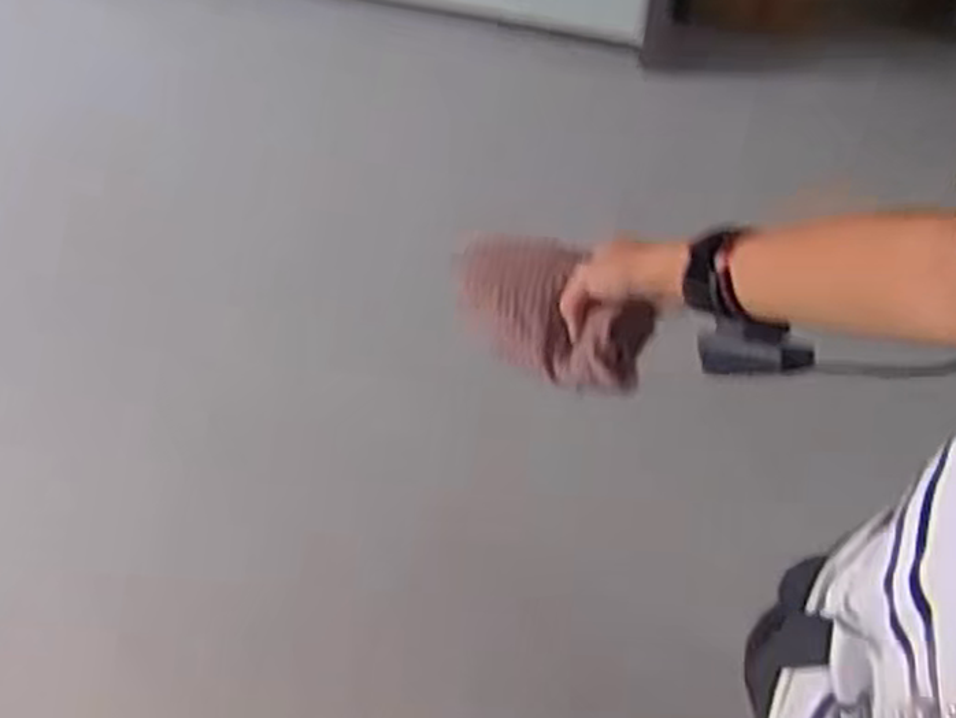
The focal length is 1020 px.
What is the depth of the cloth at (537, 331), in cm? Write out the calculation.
Endpoints: (467, 307), (655, 307)
Real size ≈ 13.8 cm
Size in pixels = 655 − 467 = 188 px
Depth = focal length × real size ÷ size in pixels = 1020 × 13.8 ÷ 188 = 74.9 cm
